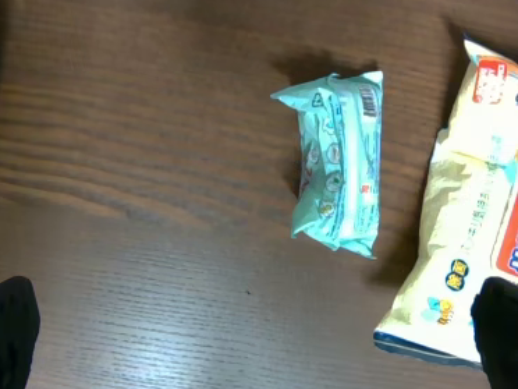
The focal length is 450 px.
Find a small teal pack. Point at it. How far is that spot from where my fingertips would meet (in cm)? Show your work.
Where the fingertips would meet: pixel (246, 304), depth ≈ 9.5 cm
Small teal pack: pixel (336, 102), depth ≈ 28.1 cm
Forward = object depth − fingertip depth = 28.1 − 9.5 = 18.6 cm
Right of the fingertips ≈ 5.3 cm
Down from the fingertips ≈ -6.0 cm
Total distance = √(forward² + right² + down²) = √(18.6² + 5.3² + (-6.0)²) = 20.2 cm
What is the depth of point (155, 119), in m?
0.316
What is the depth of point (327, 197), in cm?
27.8
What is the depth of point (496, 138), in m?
0.290
